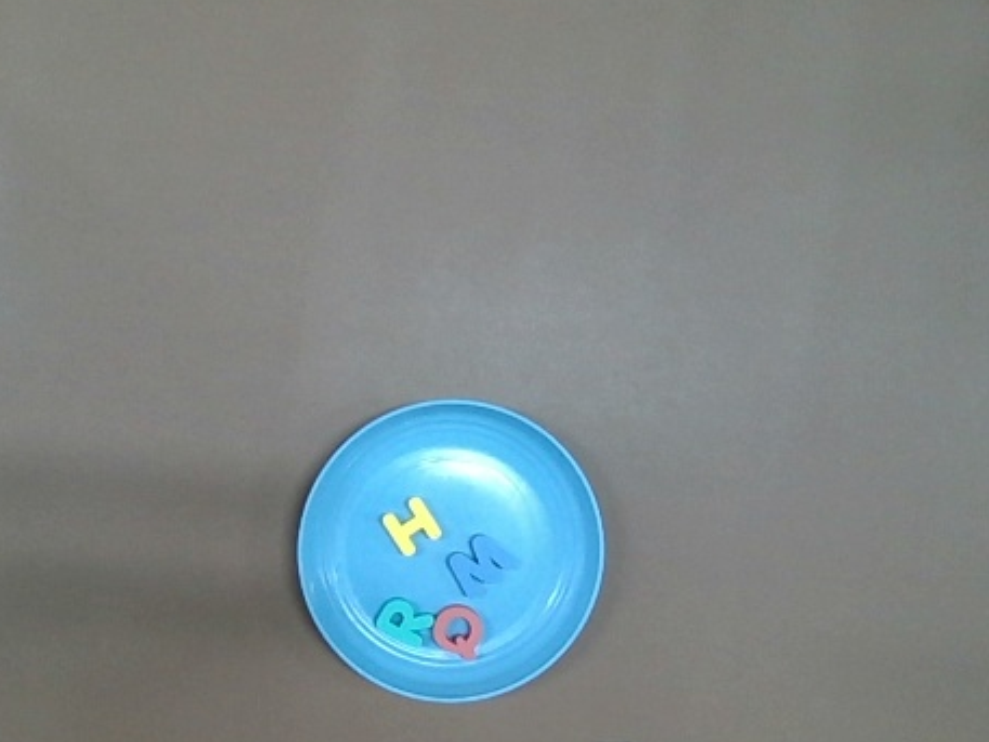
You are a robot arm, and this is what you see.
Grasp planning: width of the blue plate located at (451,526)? 19.6 cm
